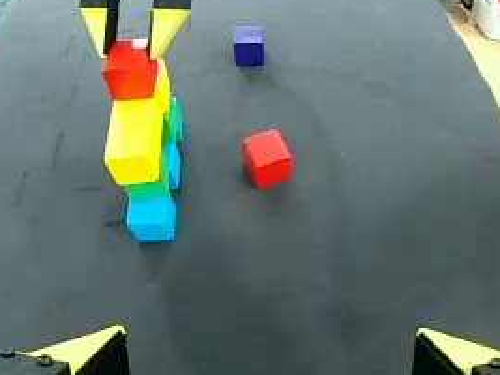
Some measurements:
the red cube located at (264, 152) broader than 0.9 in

yes

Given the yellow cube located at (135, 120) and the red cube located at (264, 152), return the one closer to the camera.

yellow cube

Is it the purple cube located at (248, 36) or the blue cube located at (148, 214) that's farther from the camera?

purple cube

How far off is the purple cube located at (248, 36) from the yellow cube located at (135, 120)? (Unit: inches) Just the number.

7.5

